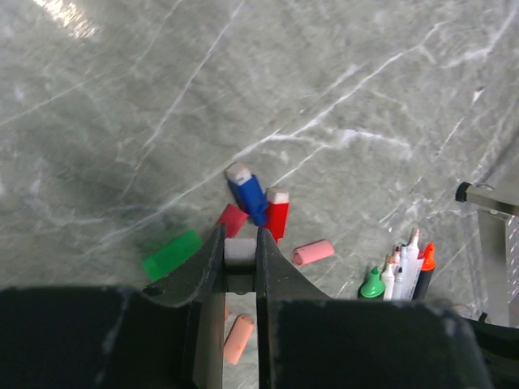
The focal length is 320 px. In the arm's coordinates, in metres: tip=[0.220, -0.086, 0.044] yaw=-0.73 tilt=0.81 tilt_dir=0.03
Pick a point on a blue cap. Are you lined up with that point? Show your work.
Blue cap: at (250, 197)
Going straight down, the gripper lands at: (209, 210)
Offset right in the image ≈ 0.018 m
Offset up in the image ≈ 0.008 m
Image right, in the arm's axes = (cos(yaw), sin(yaw)) = (cos(-0.73), sin(-0.73)) = (0.745, -0.667)
Image up, in the arm's axes = (-sin(yaw), cos(yaw)) = (0.667, 0.745)
Move = offset right × image right + offset up × image up = 0.018 × (0.745, -0.667) + 0.008 × (0.667, 0.745) = (0.019, -0.006) m
Target = tip + move = (0.220, -0.086) + (0.019, -0.006) = (0.239, -0.092) m
Distance to move = √(0.019² + (-0.006)²) = 0.01992 m
Lined up (within 0.02 m)? 0.01992 < 0.02, so yes
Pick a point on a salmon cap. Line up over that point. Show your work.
Salmon cap: at (238, 338)
Going straight down, the gripper lands at: (209, 210)
Offset right in the image ≈ 0.013 m
Offset up in the image ≈ -0.094 m
Image right, in the arm's axes = (cos(yaw), sin(yaw)) = (cos(-0.73), sin(-0.73)) = (0.745, -0.667)
Image up, in the arm's axes = (-sin(yaw), cos(yaw)) = (0.667, 0.745)
Move = offset right × image right + offset up × image up = 0.013 × (0.745, -0.667) + (-0.094) × (0.667, 0.745) = (-0.053, -0.079) m
Target = tip + move = (0.220, -0.086) + (-0.053, -0.079) = (0.167, -0.165) m
Distance to move = √((-0.053)² + (-0.079)²) = 0.095 m
Lined up before the move (within 0.02 m)? 0.095 ≥ 0.02, so no
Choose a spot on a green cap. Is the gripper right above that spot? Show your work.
Green cap: at (171, 254)
Going straight down, the gripper lands at: (209, 210)
Offset right in the image ≈ -0.026 m
Offset up in the image ≈ -0.016 m
Image right, in the arm's axes = (cos(yaw), sin(yaw)) = (cos(-0.73), sin(-0.73)) = (0.745, -0.667)
Image up, in the arm's axes = (-sin(yaw), cos(yaw)) = (0.667, 0.745)
Move = offset right × image right + offset up × image up = -0.026 × (0.745, -0.667) + (-0.016) × (0.667, 0.745) = (-0.030, 0.005) m
Target = tip + move = (0.220, -0.086) + (-0.030, 0.005) = (0.190, -0.081) m
Distance to move = √((-0.030)² + 0.005²) = 0.030 m
Lined up (within 0.02 m)? 0.030 ≥ 0.02, so no
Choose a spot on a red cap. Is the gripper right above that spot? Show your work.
Red cap: at (276, 215)
Going straight down, the gripper lands at: (209, 210)
Offset right in the image ≈ 0.038 m
Offset up in the image ≈ -0.008 m
Image right, in the arm's axes = (cos(yaw), sin(yaw)) = (cos(-0.73), sin(-0.73)) = (0.745, -0.667)
Image up, in the arm's axes = (-sin(yaw), cos(yaw)) = (0.667, 0.745)
Move = offset right × image right + offset up × image up = 0.038 × (0.745, -0.667) + (-0.008) × (0.667, 0.745) = (0.023, -0.031) m
Target = tip + move = (0.220, -0.086) + (0.023, -0.031) = (0.243, -0.117) m
Distance to move = √(0.023² + (-0.031)²) = 0.039 m
Lined up (within 0.02 m)? 0.039 ≥ 0.02, so no
